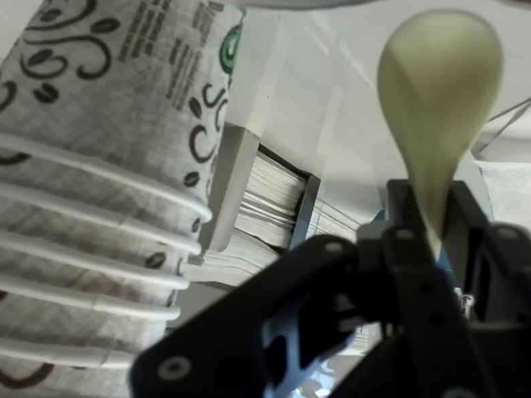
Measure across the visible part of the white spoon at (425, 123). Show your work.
Physical size ≈ 3.2 cm
Edge pixels: (380, 107), (474, 142)
Size in the image = √((474 − 380)² + (142 − 107)²) = 100 px
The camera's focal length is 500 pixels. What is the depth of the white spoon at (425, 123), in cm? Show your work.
Distance from the camera = focal length × physical size ÷ size in the image = 500 × 3.2 ÷ 100 = 16.0 cm
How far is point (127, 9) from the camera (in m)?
0.16
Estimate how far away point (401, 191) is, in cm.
15.8
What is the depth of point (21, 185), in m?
0.14
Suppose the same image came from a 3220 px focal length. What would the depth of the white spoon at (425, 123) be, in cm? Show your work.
Distance from the camera = focal length × physical size ÷ size in the image = 3220 × 3.2 ÷ 100 = 103.0 cm
